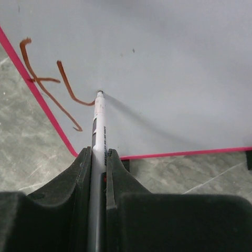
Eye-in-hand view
Which sits in front relative to the camera, the marker at (99, 121) or pixel (14, 121)?
The marker at (99, 121).
which one is more distant pixel (108, 165) or pixel (152, 159)
Pixel (152, 159).
Pixel (237, 23) to the marker at (99, 121), how far? Measure in millimetres. No need to be exact.
103 mm.
Which is farther away in this picture, pixel (136, 176) or pixel (149, 50)?
Pixel (136, 176).
Distance from camera: which is greater, pixel (102, 74) or pixel (237, 23)?
Pixel (102, 74).
How far from pixel (149, 50) is pixel (136, 176)? Measure in millimetres. No need to be exact.
181 mm.
